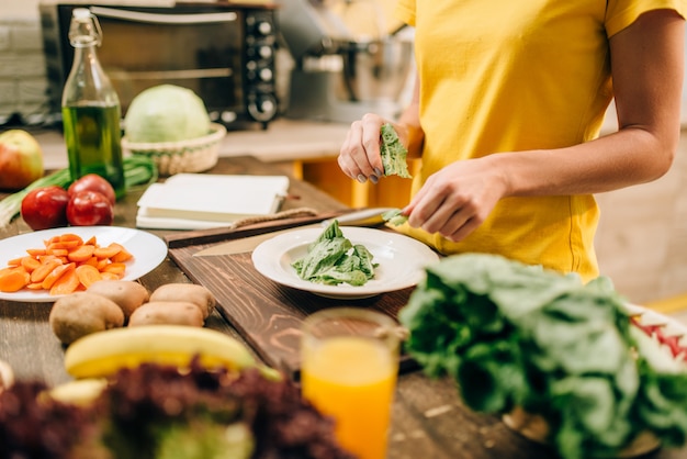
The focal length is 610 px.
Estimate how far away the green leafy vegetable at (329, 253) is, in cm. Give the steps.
Edge pixels: (322, 231), (373, 278)
True size ≈ 12.1 cm
Size in the image = √((373 − 322)² + (278 − 231)²) = 69 px
Distance from the camera = focal length × true size / size in the image = 610 × 12.1 / 69 = 107.0 cm
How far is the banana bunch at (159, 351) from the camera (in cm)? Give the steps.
Edge pixels: (65, 370), (276, 371)
True size ≈ 24.3 cm
Size in the image = √((276 − 65)² + (371 − 370)²) = 211 px
Distance from the camera = focal length × true size / size in the image = 610 × 24.3 / 211 = 70.3 cm
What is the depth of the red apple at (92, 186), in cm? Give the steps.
Edge pixels: (68, 188), (115, 197)
True size ≈ 11.6 cm
Size in the image = √((115 − 68)² + (197 − 188)²) = 48 px
Distance from the camera = focal length × true size / size in the image = 610 × 11.6 / 48 = 147.4 cm
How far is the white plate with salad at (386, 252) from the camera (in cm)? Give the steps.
Edge pixels: (250, 259), (438, 259)
True size ≈ 34.5 cm
Size in the image = 438 − 250 = 188 px
Distance from the camera = focal length × true size / size in the image = 610 × 34.5 / 188 = 111.9 cm
